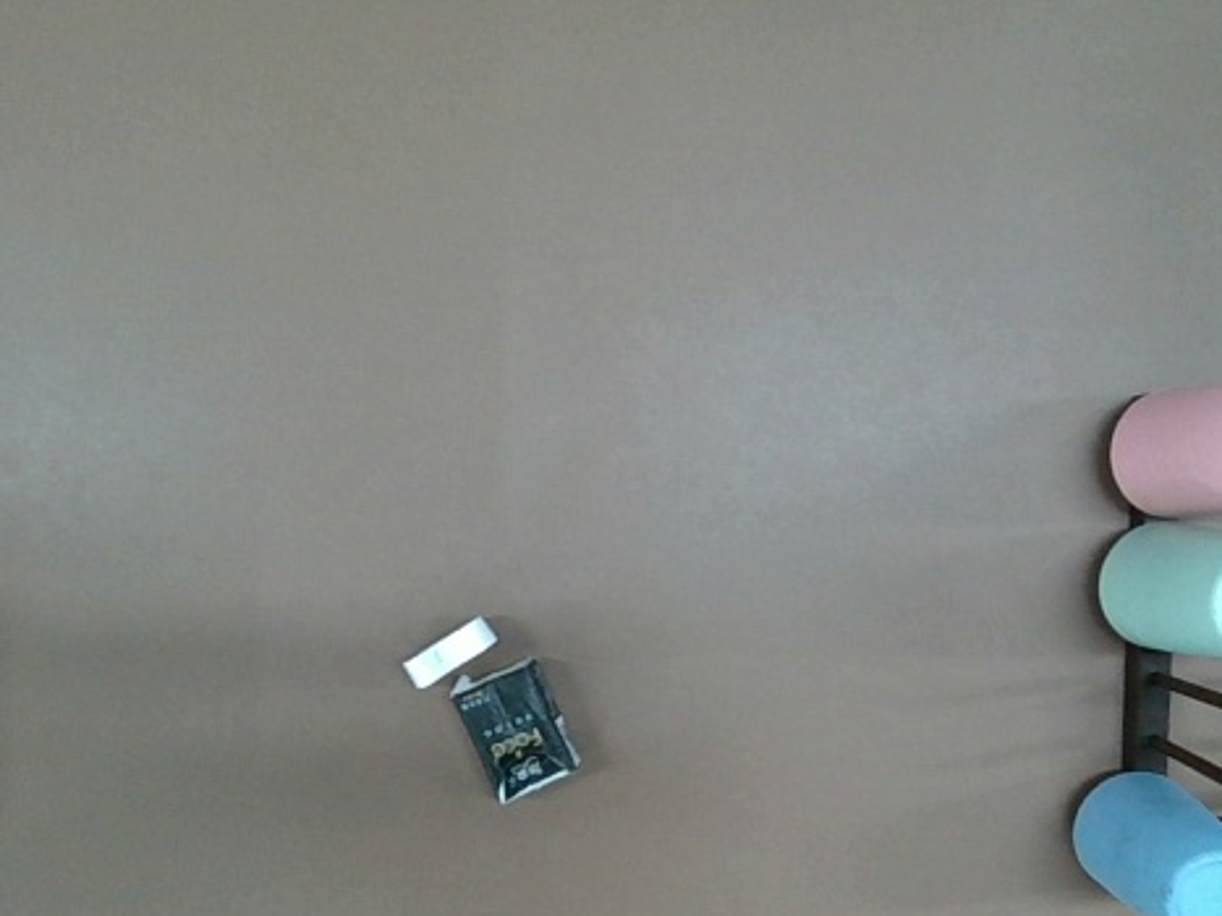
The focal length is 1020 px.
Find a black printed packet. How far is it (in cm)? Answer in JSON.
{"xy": [508, 707], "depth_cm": 60.4}
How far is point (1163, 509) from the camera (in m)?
0.594
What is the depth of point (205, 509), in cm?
61.7
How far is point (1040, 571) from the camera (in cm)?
62.8
